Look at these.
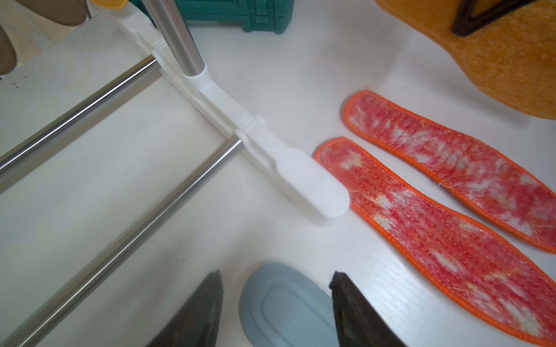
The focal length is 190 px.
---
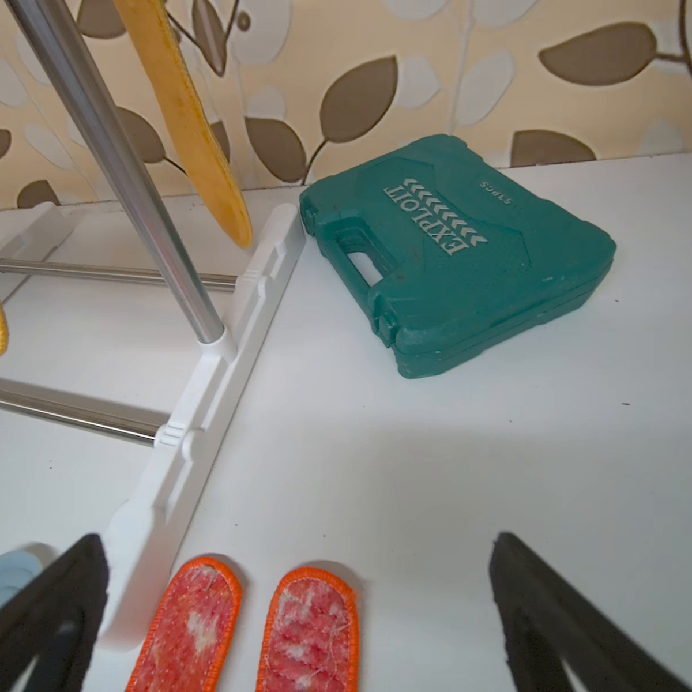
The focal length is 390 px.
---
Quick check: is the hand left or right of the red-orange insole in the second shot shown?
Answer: right
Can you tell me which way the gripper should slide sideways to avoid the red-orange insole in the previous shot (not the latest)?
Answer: left
